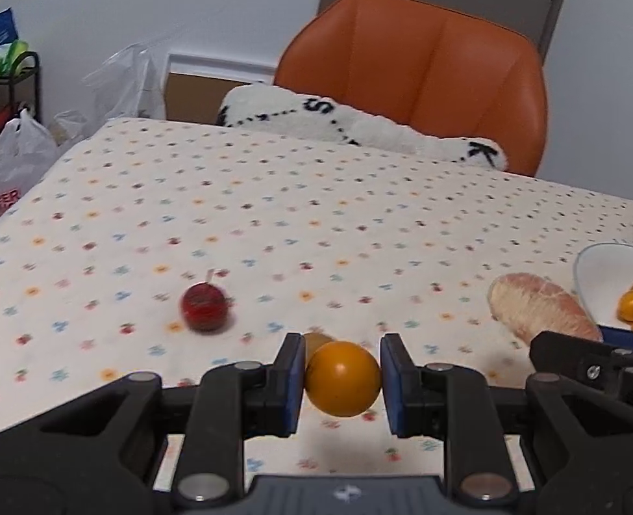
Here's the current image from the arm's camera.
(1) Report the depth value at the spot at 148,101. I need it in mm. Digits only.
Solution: 1441
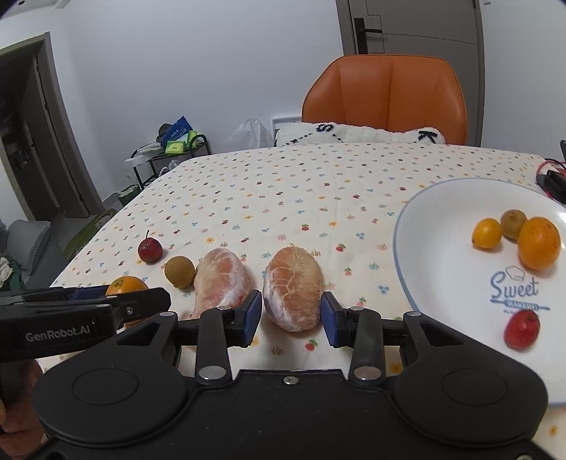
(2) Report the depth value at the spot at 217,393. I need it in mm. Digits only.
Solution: 50
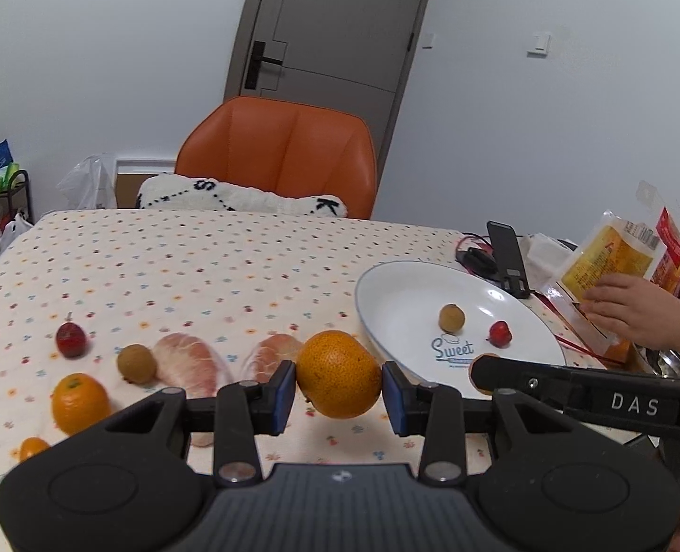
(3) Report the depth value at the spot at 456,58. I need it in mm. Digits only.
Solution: 1268
